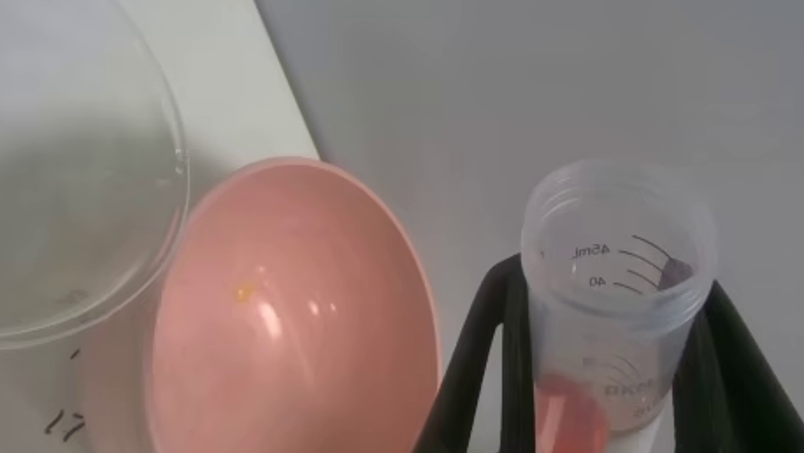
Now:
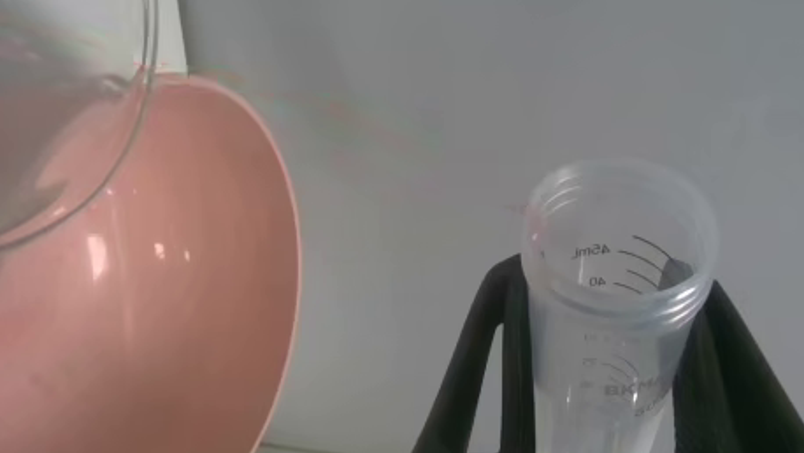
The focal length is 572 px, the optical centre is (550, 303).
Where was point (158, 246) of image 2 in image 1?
[312, 304]
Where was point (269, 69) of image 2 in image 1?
[372, 131]
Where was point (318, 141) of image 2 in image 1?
[427, 178]
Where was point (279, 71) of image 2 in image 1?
[380, 129]
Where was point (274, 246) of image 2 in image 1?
[403, 280]
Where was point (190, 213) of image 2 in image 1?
[330, 270]
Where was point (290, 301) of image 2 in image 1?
[428, 324]
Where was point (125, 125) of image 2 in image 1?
[255, 213]
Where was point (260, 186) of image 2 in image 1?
[374, 232]
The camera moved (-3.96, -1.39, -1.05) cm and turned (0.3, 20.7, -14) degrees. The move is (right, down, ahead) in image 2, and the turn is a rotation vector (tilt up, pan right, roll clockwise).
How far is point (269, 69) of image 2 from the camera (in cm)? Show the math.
Same point in image 1: (372, 131)
Lens distortion: small
Corrected for the turn = (372, 131) rotated by (-0.3, -20.7, 14) degrees = (168, 28)
Disparity in x = 168 − 269 = -101 px
Pixels from centre = 168 − 550 = -382 px
Depth = (focal length × move right − pixels from centre × move ahead) / disparity = (572 × (-3.96) − (-382) × (-1.05)) / (-101) = (-2265.12 − 401.1) / (-101) = -2666.22 / (-101) = 26.4 cm
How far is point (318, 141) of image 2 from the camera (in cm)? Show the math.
Same point in image 1: (427, 178)
Lens distortion: small
Corrected for the turn = (427, 178) rotated by (-0.3, -20.7, 14) degrees = (226, 105)
Disparity in x = 226 − 318 = -92 px
Pixels from centre = 226 − 550 = -324 px
Depth = (focal length × move right − pixels from centre × move ahead) / disparity = (572 × (-3.96) − (-324) × (-1.05)) / (-92) = (-2265.12 − 340.2) / (-92) = -2605.32 / (-92) = 28.3 cm
